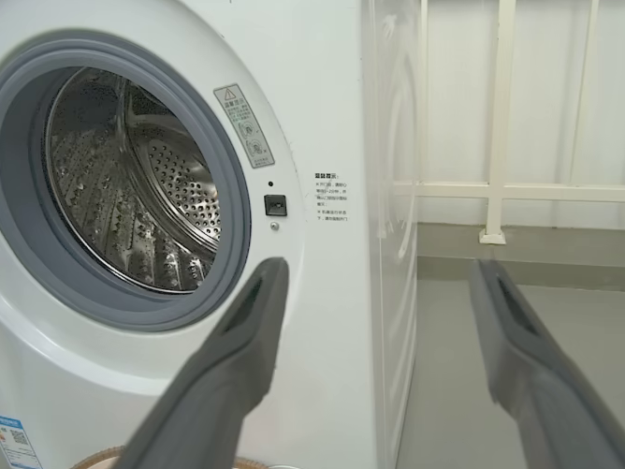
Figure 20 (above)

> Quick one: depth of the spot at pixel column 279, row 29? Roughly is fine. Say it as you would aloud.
thirty-nine centimetres
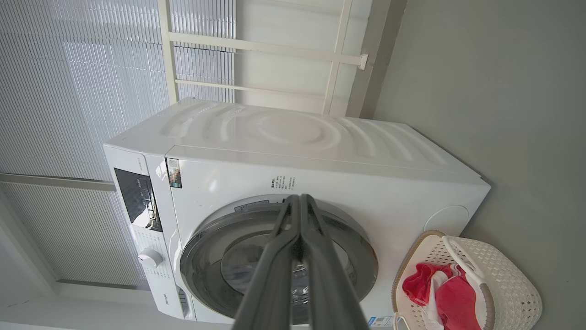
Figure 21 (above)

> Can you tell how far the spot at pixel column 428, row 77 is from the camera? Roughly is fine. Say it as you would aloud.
seventy-seven centimetres
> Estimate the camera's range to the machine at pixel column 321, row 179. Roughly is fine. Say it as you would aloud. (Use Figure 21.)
forty-five centimetres
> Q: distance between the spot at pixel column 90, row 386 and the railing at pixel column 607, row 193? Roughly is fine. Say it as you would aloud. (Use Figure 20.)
one hundred twenty-eight centimetres
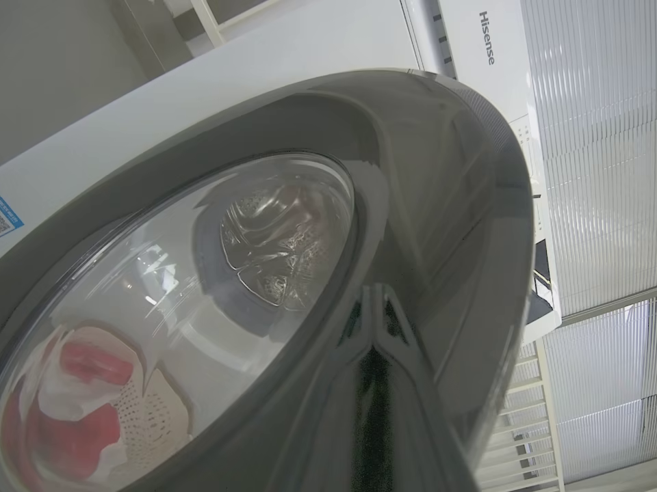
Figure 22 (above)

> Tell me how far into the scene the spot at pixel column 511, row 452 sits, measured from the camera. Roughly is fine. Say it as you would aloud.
one hundred eighty-nine centimetres
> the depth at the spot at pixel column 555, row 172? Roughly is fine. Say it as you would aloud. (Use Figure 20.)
one hundred thirty-five centimetres
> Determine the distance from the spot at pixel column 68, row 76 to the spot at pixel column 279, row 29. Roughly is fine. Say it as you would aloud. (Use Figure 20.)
thirty centimetres
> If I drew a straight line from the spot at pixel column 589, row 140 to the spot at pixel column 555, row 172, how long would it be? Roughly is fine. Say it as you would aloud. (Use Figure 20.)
fourteen centimetres
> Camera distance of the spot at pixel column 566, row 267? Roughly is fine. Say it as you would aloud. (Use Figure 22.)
one hundred forty-six centimetres
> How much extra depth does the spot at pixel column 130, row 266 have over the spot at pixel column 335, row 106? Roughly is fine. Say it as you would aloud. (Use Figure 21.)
sixty-six centimetres
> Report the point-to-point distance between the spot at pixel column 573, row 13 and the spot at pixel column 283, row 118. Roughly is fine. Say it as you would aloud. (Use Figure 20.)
one hundred nineteen centimetres
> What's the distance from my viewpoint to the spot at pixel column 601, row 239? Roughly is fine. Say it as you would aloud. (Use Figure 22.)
one hundred forty centimetres
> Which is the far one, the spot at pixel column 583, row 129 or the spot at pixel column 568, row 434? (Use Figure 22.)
the spot at pixel column 568, row 434
